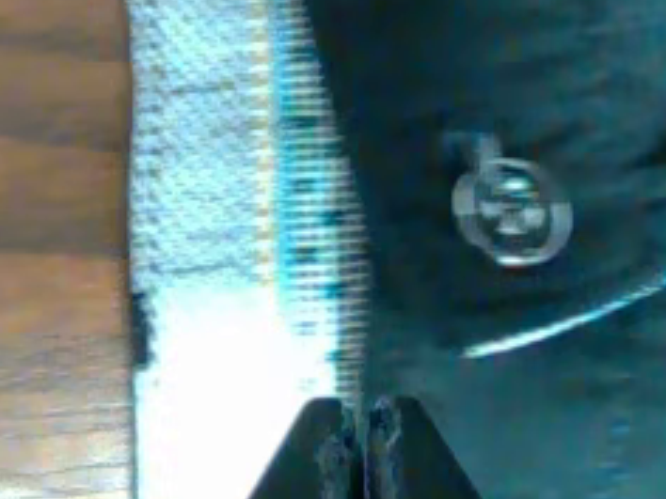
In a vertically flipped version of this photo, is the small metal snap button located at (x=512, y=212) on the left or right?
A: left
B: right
B
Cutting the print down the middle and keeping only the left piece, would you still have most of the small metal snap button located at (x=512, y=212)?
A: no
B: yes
A
